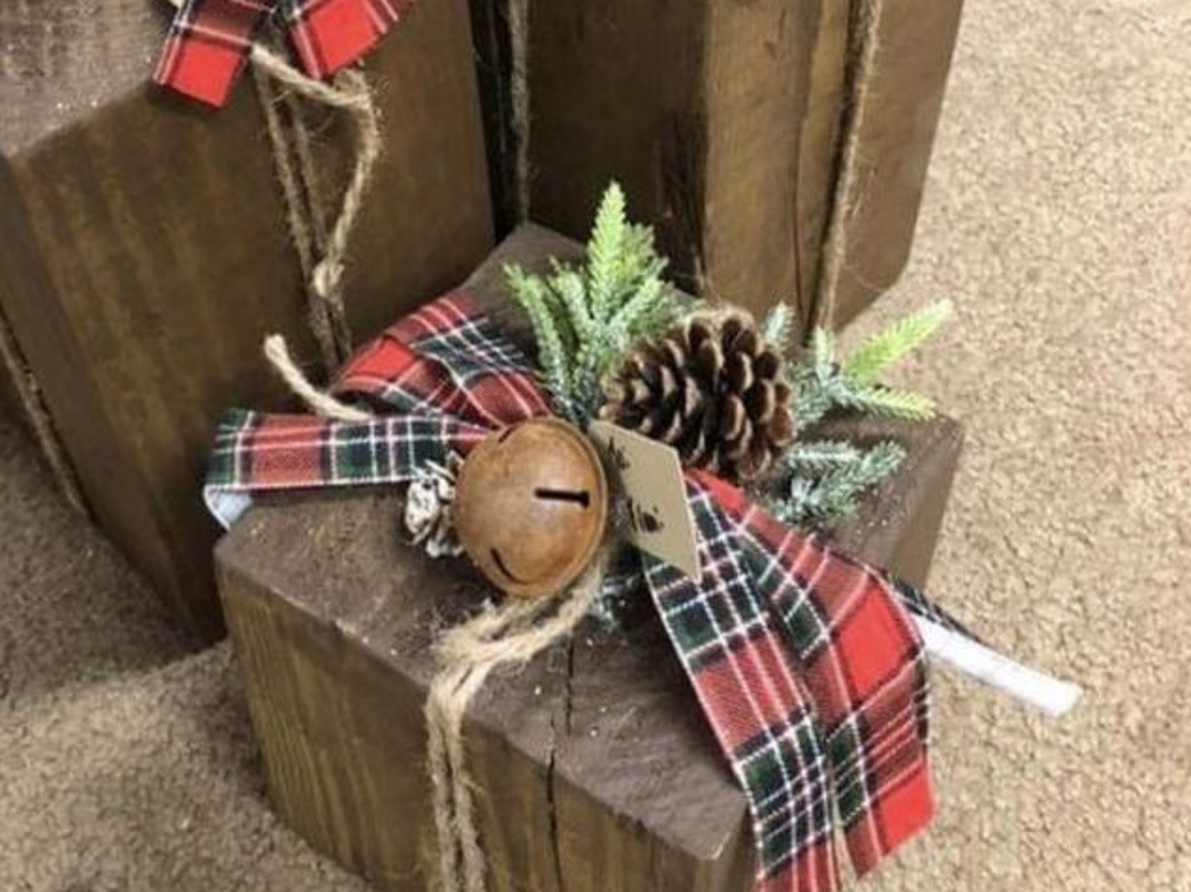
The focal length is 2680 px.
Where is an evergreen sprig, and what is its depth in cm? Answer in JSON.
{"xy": [595, 307], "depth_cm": 81.2}
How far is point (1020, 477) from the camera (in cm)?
98.9
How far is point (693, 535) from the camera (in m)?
0.745
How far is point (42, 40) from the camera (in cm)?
79.6
